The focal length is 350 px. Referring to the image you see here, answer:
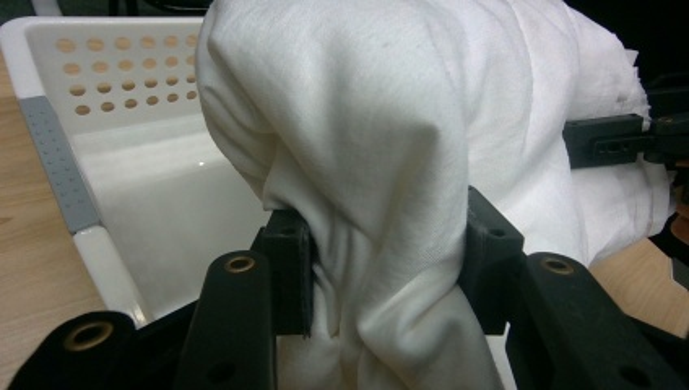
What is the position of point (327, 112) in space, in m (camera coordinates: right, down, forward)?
(-0.004, -0.018, 0.077)

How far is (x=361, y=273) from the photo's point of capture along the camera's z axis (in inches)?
3.37

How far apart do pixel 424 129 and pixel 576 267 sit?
0.041 m

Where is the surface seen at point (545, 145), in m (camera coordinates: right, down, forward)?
(0.074, -0.018, 0.129)

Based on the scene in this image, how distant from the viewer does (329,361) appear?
91 millimetres

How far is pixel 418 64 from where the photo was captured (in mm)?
74

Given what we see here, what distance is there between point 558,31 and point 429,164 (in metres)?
0.138

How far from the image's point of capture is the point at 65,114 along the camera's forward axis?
24.3 centimetres

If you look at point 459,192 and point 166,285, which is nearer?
point 459,192

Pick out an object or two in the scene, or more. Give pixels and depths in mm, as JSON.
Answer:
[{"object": "cloth", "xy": [374, 163], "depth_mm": 78}, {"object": "basket", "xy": [80, 187], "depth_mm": 149}]

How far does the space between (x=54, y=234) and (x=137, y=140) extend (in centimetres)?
9.2

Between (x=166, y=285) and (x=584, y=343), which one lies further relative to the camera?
(x=166, y=285)

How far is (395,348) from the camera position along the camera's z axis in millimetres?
76

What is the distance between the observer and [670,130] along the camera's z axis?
158mm

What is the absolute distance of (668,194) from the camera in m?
0.191

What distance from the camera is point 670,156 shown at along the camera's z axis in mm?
163

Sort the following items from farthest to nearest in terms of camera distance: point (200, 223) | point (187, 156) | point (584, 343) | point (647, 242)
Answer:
1. point (647, 242)
2. point (187, 156)
3. point (200, 223)
4. point (584, 343)

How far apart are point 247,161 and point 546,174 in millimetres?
111
